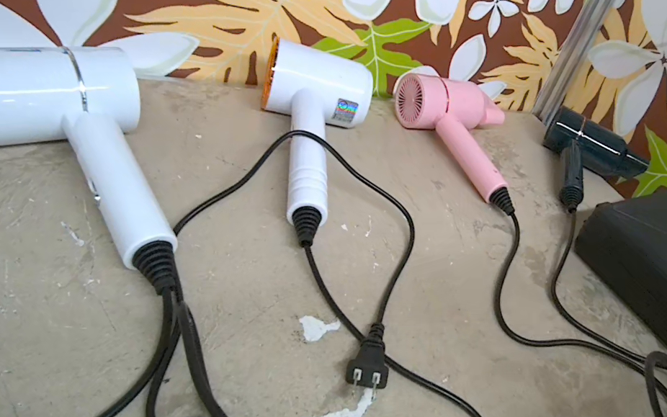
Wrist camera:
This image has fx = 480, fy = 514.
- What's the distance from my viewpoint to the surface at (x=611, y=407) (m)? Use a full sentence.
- Looking through the camera, the surface at (x=611, y=407) is about 0.369 m away.
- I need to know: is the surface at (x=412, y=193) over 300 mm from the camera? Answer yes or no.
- Yes
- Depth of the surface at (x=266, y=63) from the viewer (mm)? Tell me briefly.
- The surface at (x=266, y=63) sits 642 mm from the camera.
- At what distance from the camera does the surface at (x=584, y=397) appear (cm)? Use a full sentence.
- Along the camera's viewing axis, the surface at (x=584, y=397) is 37.1 cm out.
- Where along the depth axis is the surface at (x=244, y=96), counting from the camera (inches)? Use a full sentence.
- In this image, the depth of the surface at (x=244, y=96) is roughly 23.0 in.
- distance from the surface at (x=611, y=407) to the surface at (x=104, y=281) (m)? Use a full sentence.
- The straight-line distance between the surface at (x=611, y=407) and the surface at (x=104, y=281) is 0.385 m.
